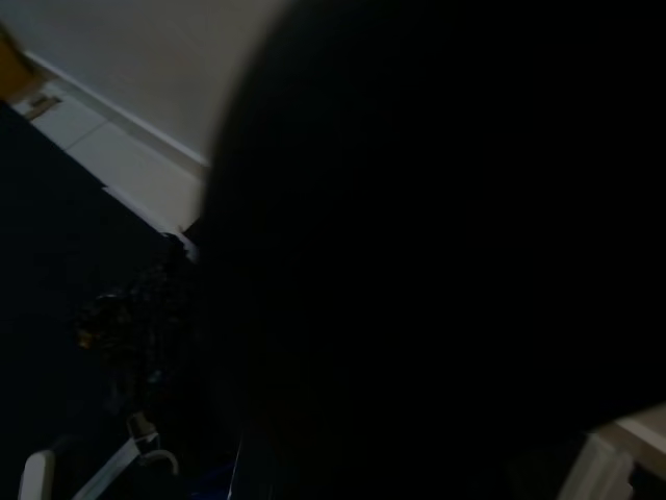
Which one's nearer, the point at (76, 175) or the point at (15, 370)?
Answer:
the point at (15, 370)
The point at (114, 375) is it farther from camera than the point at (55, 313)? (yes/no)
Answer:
no
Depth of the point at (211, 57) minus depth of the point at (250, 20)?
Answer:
119 millimeters
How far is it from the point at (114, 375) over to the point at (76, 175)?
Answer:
639 millimeters
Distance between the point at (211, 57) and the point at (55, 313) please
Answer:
636 millimeters
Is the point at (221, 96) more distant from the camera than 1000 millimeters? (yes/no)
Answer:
no
